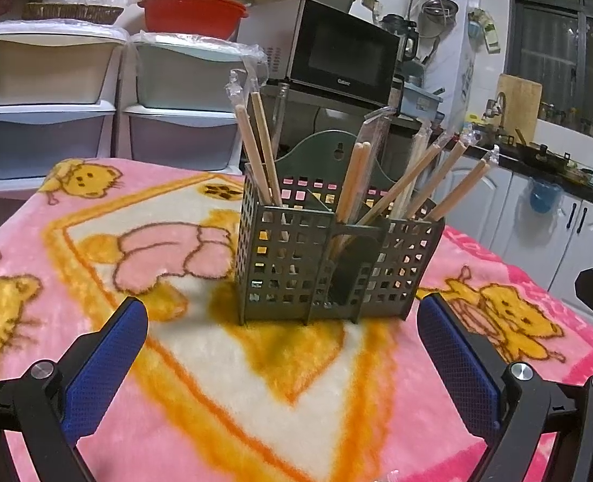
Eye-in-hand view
lens-to-spot at pixel (297, 67) distance	843 mm
the spot at pixel (550, 136) distance from viewpoint	1591 mm
farther from viewpoint the spot at pixel (346, 433) vs the spot at pixel (402, 469)	the spot at pixel (346, 433)
distance the spot at pixel (402, 469) to the spot at pixel (155, 365)	180 mm
range to the spot at pixel (372, 65)	956 mm
distant one of the spot at pixel (197, 108), the spot at pixel (155, 365)	the spot at pixel (197, 108)
the spot at pixel (197, 108)–the spot at pixel (372, 65) distance	595 mm
Euclidean distance the spot at pixel (297, 67) to the spot at pixel (346, 433)	895 mm
